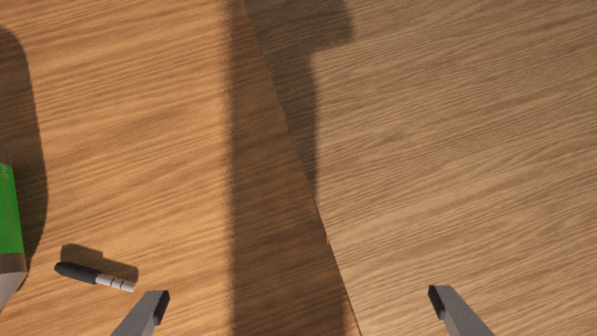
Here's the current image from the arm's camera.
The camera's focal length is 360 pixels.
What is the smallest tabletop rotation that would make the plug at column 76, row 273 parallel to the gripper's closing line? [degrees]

16°

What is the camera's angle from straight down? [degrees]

13°

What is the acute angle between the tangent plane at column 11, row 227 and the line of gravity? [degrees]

5°

